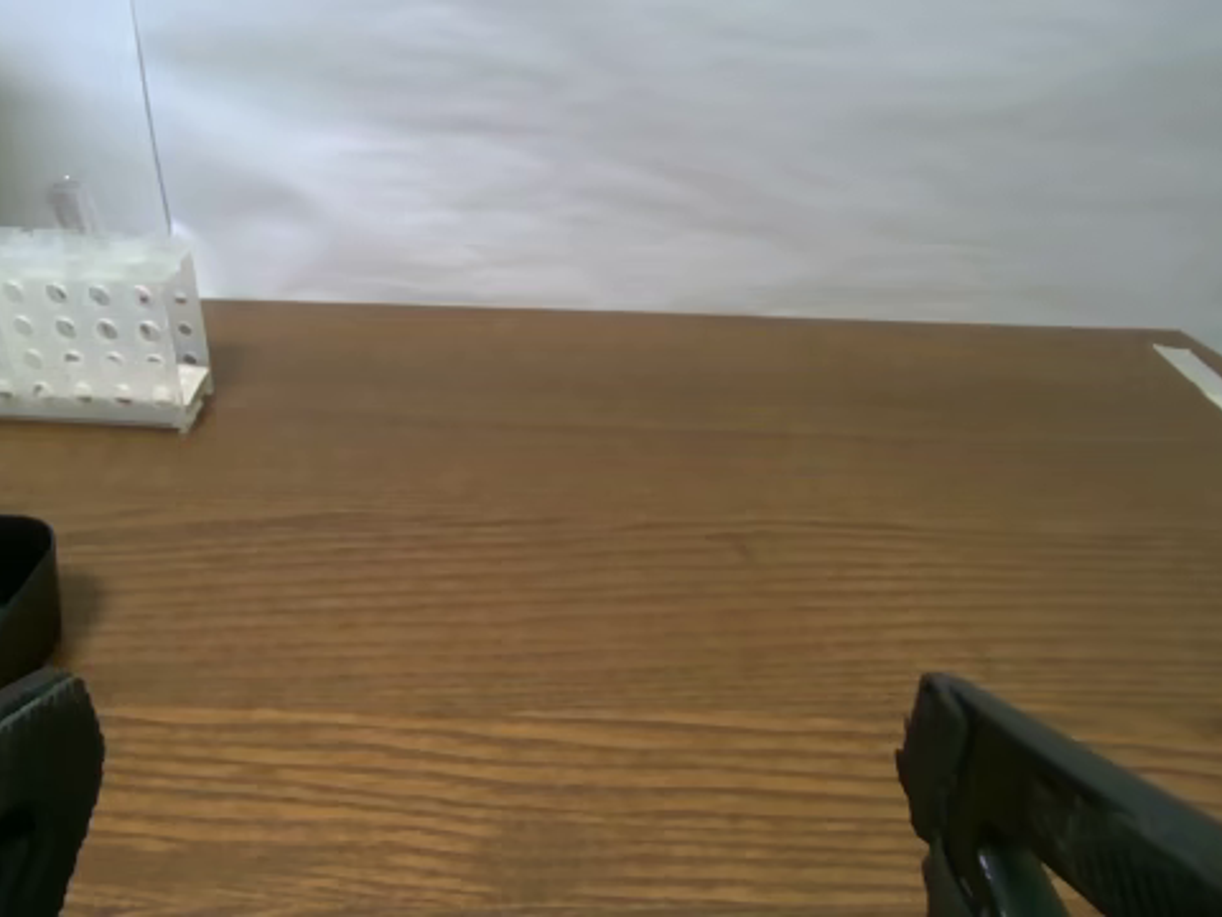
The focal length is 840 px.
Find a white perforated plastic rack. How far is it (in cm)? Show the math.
Position in the image: (1, 322)
Edge pixels: (9, 415), (18, 229)
Span in pixels = √((18 - 9)² + (415 - 229)²) = 186 px
True span ≈ 10.1 cm
Depth = focal length × true span / span in pixels = 840 × 10.1 / 186 = 45.6 cm
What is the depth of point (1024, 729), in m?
0.08
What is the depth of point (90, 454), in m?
0.44
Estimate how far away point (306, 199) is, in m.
0.58
